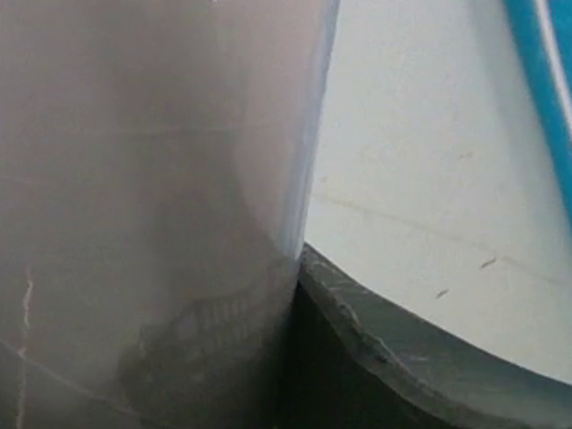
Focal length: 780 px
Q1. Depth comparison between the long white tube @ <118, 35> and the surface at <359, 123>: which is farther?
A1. the surface at <359, 123>

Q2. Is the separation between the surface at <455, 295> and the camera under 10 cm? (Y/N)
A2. N

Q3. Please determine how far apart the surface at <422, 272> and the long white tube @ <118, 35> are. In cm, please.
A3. about 21.8 cm

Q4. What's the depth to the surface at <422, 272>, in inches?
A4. about 10.9 in

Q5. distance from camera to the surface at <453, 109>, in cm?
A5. about 27.6 cm

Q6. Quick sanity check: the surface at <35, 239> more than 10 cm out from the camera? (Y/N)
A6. N

